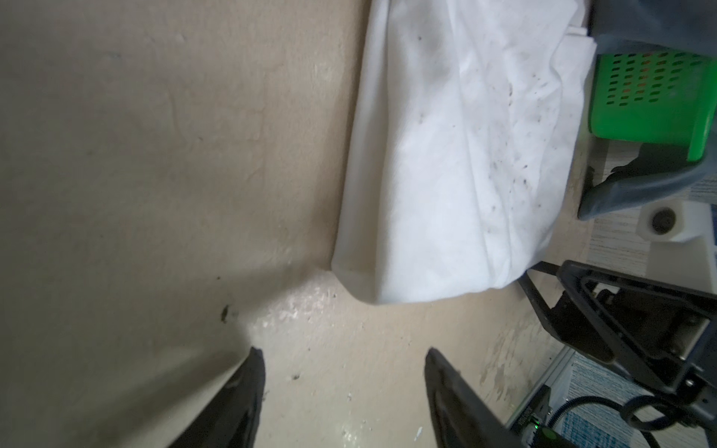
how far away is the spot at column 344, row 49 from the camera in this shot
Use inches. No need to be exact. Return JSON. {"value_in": 4}
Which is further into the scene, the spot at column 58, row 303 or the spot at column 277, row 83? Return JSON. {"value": "spot at column 277, row 83"}
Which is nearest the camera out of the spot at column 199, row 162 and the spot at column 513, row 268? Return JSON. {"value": "spot at column 199, row 162"}
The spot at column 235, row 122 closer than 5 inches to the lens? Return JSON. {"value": true}
